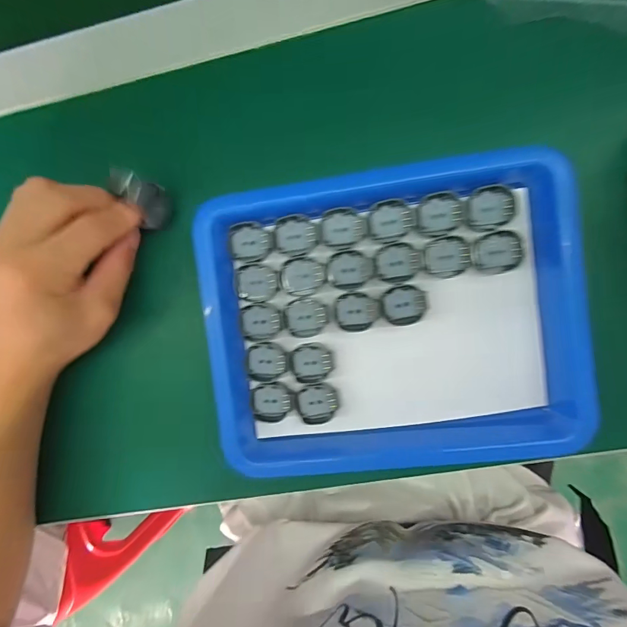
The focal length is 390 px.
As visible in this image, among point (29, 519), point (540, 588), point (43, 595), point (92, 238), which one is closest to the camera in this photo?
point (92, 238)

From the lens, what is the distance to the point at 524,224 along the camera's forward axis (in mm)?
236

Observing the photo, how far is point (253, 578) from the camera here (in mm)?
254

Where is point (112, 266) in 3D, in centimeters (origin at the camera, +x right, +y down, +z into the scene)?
(-12.2, -2.8, 23.4)

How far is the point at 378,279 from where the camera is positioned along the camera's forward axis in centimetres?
24.3

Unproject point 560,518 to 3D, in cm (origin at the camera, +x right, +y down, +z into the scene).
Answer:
(20.2, 16.8, 32.2)

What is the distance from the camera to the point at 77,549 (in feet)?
2.156

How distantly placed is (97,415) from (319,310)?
17.4cm

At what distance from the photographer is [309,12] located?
255 millimetres

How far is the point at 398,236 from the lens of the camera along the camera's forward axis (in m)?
0.240

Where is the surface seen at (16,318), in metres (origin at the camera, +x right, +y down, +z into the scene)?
(-0.157, 0.003, 0.202)

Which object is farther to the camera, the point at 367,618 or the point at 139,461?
the point at 139,461

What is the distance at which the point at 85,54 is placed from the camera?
267mm

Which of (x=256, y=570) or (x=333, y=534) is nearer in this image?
(x=256, y=570)

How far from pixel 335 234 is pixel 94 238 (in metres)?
0.139

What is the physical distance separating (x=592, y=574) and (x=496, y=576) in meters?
0.058

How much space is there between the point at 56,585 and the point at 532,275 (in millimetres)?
724

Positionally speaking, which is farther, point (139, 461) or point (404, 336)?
point (139, 461)

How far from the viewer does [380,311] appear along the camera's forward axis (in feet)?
0.799

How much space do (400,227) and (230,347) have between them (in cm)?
12.8

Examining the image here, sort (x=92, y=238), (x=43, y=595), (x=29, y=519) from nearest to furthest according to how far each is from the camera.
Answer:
(x=92, y=238) < (x=29, y=519) < (x=43, y=595)

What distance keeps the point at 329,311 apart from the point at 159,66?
0.209 m

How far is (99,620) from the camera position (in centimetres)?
115.2
